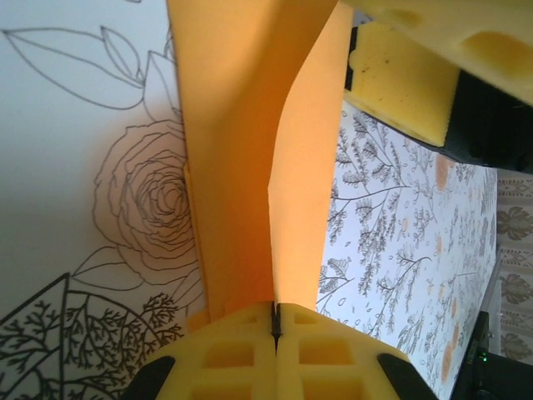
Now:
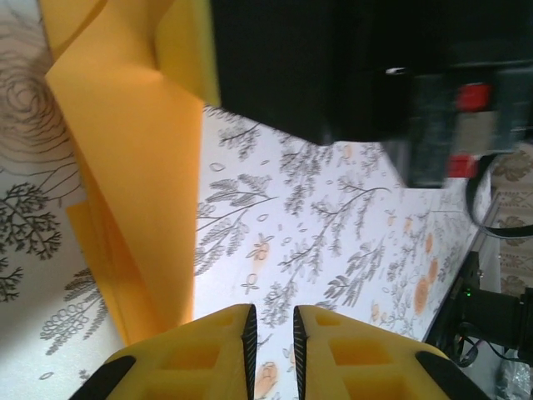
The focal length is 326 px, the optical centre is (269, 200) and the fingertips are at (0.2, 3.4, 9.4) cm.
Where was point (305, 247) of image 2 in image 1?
[369, 327]
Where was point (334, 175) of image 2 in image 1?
[394, 249]
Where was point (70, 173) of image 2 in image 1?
[196, 279]
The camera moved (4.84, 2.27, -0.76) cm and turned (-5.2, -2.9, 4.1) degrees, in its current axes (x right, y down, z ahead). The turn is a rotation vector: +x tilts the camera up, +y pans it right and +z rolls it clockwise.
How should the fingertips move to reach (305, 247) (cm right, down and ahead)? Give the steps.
In image 1: (369, 327)
Lens distortion: small
With the camera's turn undone = (369, 327) rotated by (5.2, 2.9, -4.1) degrees = (392, 288)
Parallax in x = 392 - 305 = 87 px
Pixels from centre = 392 - 269 = 123 px
Depth = (focal length * move right - pixels from centre * move ahead) / parallax = (326 * 4.84 - 123 * (-0.76)) / 87 = (1577.84 - (-93.48)) / 87 = 1671.32 / 87 = 19.2 cm
Right of the camera = (x - centre x) * depth / focal length = (305 - 269) * 19.2 / 326 = 2.1 cm
Down from the camera = (y - centre y) * depth / focal length = (247 - 200) * 19.2 / 326 = 2.8 cm
Offset = (right, down, depth) - fingertips = (2.1, 2.8, 19.2) - (0.2, 3.4, 9.4) = (1.9, -0.6, 9.8) cm
Between the fingers? no
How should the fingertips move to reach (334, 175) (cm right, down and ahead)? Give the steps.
In image 1: (394, 249)
Lens distortion: small
With the camera's turn undone = (394, 249) rotated by (5.2, 2.9, -4.1) degrees = (414, 210)
Parallax in x = 414 - 334 = 80 px
Pixels from centre = 414 - 269 = 145 px
Depth = (focal length * move right - pixels from centre * move ahead) / parallax = (326 * 4.84 - 145 * (-0.76)) / 80 = (1577.84 - (-110.2)) / 80 = 1688.04 / 80 = 21.1 cm
Right of the camera = (x - centre x) * depth / focal length = (334 - 269) * 21.1 / 326 = 4.2 cm
Down from the camera = (y - centre y) * depth / focal length = (175 - 200) * 21.1 / 326 = -1.6 cm
Offset = (right, down, depth) - fingertips = (4.2, -1.6, 21.1) - (0.2, 3.4, 9.4) = (4.0, -5.0, 11.7) cm
Between the fingers? no
